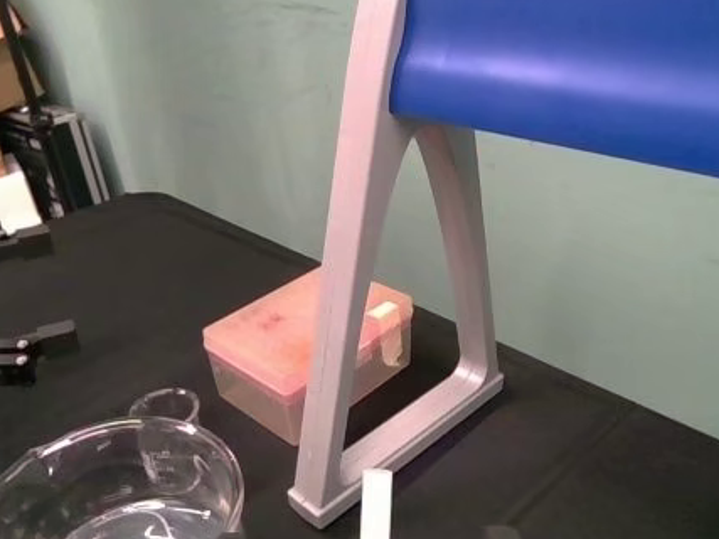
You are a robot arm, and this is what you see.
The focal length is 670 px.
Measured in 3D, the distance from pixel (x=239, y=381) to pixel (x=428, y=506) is 0.139 m.
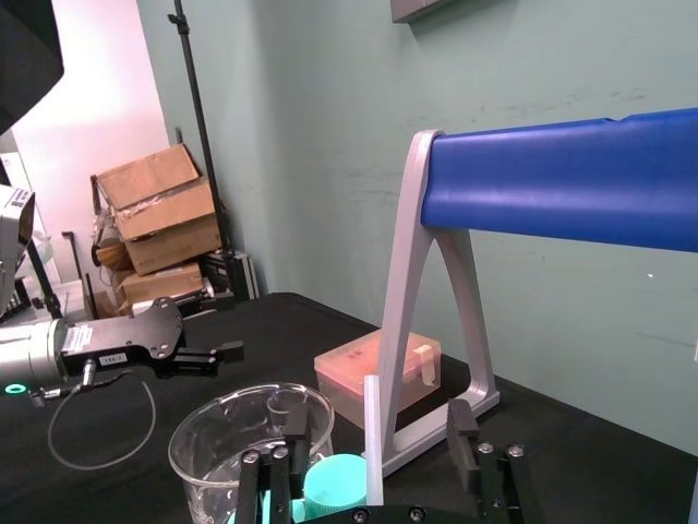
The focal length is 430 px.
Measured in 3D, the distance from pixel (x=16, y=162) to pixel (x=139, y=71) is 0.756 m.
